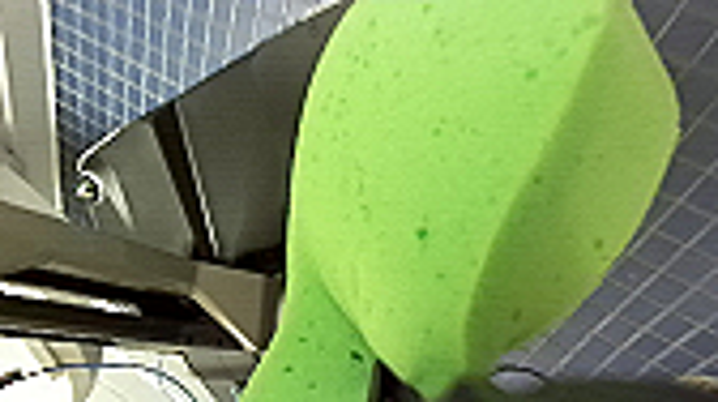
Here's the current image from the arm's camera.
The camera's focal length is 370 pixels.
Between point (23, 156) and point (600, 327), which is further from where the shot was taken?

point (23, 156)

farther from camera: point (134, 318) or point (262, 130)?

point (262, 130)

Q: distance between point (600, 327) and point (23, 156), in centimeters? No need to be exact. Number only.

146

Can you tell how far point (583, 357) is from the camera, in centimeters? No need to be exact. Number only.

69

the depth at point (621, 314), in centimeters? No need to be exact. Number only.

63

